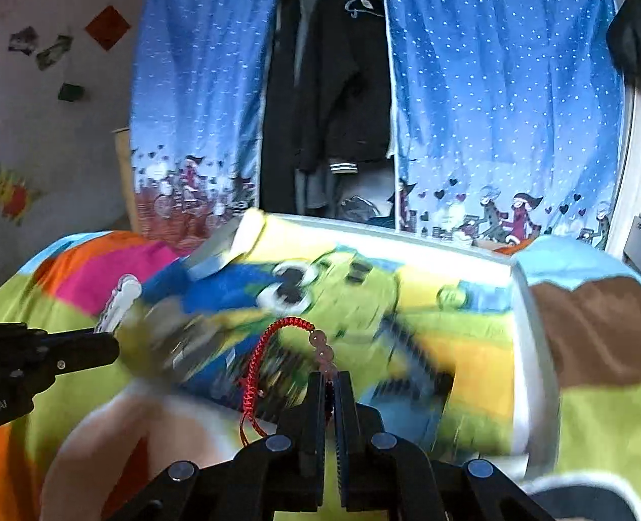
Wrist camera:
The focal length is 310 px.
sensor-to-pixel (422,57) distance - 63.7 cm
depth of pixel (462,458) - 16.4 cm
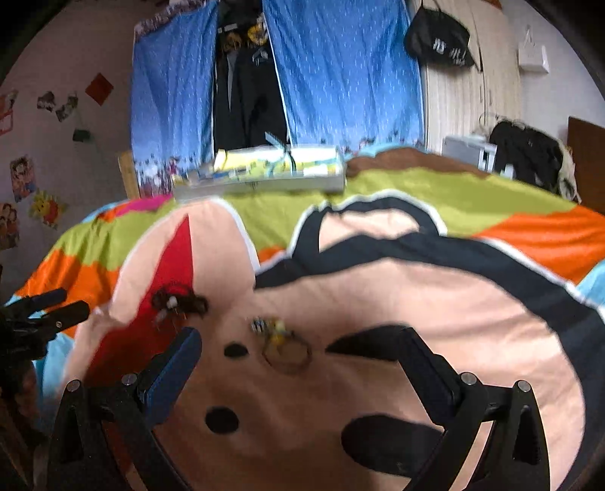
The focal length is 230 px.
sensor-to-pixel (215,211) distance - 40.1 cm
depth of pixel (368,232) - 32.7 cm
